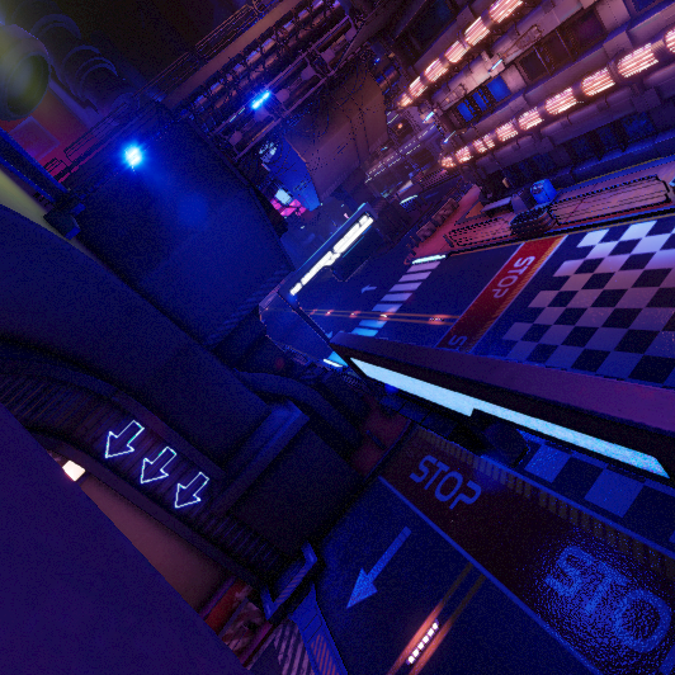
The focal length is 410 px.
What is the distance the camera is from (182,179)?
1290 cm

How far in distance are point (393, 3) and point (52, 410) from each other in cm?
2252

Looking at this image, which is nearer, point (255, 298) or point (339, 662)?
point (339, 662)

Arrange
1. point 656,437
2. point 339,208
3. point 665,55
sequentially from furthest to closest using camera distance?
point 339,208 > point 665,55 > point 656,437

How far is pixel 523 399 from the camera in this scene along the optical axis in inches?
114

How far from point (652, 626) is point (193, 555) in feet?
43.9

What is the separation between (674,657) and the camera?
685 centimetres

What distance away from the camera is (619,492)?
9.28 m

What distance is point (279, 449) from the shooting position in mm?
14277

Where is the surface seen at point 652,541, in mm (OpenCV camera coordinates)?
(6310, 4078, 8203)

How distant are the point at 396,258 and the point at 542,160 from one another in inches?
580

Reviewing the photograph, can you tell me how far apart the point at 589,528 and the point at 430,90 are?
933 inches

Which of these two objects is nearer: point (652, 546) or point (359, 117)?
point (652, 546)

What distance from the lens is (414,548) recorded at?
1208 centimetres

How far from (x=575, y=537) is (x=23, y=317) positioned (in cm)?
1343

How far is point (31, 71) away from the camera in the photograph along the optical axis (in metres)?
12.5

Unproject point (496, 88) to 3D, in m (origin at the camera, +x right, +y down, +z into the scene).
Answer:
(8.40, -13.18, 21.43)

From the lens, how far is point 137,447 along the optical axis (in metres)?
13.3

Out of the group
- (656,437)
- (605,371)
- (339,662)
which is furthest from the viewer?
(605,371)

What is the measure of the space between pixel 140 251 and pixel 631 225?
18168 millimetres

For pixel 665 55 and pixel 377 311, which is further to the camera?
pixel 377 311

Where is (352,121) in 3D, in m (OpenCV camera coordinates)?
(1.26, -18.99, 35.51)

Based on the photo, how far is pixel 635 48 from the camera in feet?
50.3
